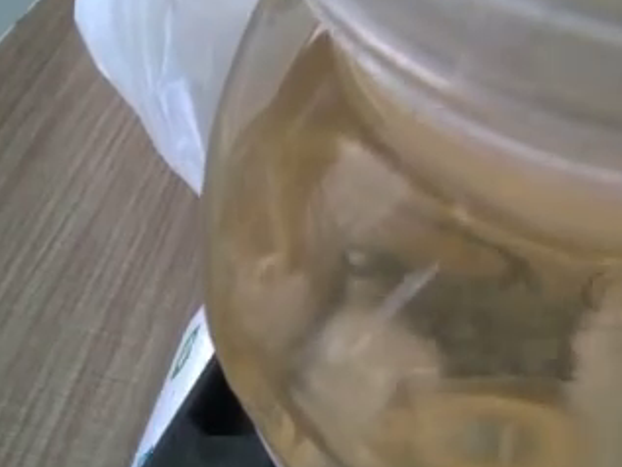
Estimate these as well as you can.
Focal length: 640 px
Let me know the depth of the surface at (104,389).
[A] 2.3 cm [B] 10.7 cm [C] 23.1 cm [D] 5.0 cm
C

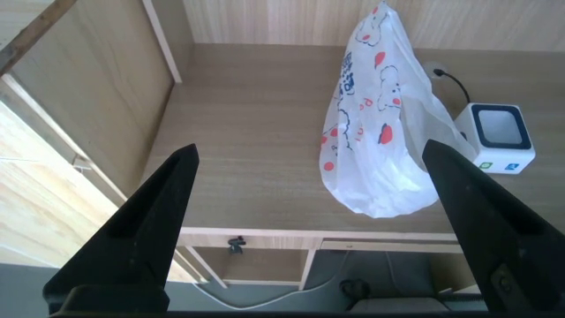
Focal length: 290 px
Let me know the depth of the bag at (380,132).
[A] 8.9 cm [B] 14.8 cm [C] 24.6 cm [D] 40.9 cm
D

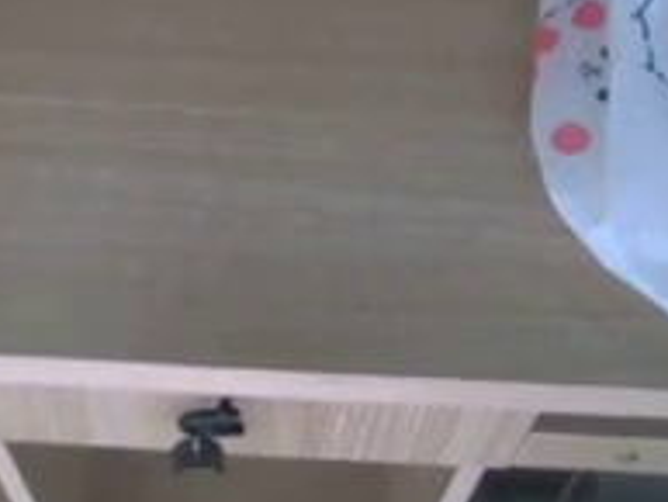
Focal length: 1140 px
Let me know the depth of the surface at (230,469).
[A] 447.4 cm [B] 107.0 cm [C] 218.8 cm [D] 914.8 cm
B

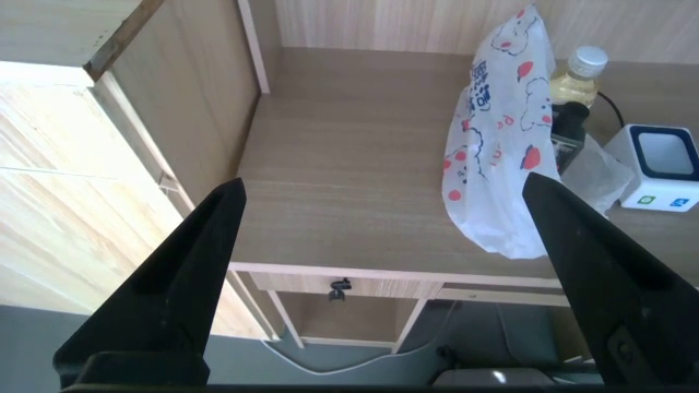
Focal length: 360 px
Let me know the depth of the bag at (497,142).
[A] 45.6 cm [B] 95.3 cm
A

